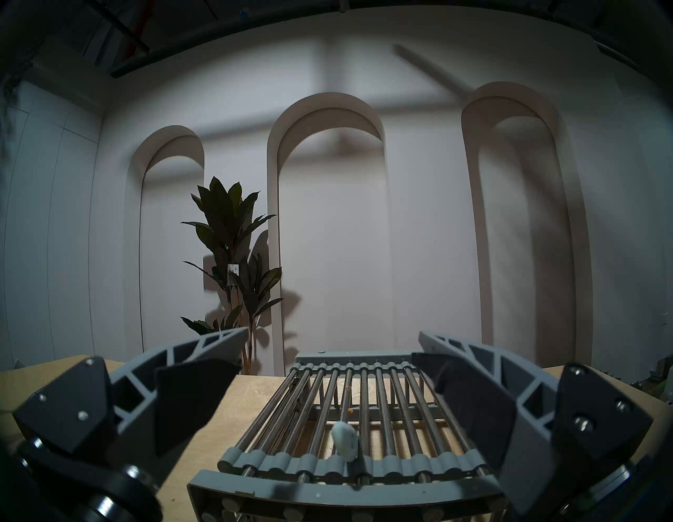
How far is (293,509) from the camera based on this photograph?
4.15 inches

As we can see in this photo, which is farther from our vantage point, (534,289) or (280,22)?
(280,22)

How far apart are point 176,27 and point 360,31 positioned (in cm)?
287.7

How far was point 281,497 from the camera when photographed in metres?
0.110

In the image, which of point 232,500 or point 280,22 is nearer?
point 232,500

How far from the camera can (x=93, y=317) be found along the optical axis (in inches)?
73.00

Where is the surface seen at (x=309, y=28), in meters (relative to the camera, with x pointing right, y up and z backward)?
(-0.181, 1.793, -1.719)

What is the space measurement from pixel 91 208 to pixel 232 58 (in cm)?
176.4

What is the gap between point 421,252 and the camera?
1501mm

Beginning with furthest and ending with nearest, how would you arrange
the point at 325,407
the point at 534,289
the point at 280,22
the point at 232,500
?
the point at 280,22
the point at 534,289
the point at 325,407
the point at 232,500

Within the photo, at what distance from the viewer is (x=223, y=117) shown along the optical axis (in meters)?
1.762

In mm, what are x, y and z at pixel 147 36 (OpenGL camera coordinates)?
(-2527, 3057, -2609)

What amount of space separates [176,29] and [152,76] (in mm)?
1714

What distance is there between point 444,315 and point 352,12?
2324mm

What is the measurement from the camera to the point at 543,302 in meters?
1.548

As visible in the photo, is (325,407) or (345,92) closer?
(325,407)

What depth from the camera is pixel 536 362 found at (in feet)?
5.027

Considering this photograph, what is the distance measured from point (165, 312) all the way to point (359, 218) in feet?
5.595

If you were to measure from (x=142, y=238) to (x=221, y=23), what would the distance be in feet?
6.528

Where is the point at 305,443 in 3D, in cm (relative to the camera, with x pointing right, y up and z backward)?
(-3.1, -21.0, -27.4)

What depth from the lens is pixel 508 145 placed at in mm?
1643

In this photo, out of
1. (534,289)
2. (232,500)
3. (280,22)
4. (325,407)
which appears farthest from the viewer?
(280,22)

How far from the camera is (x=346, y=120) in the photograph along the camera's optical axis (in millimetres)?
1826
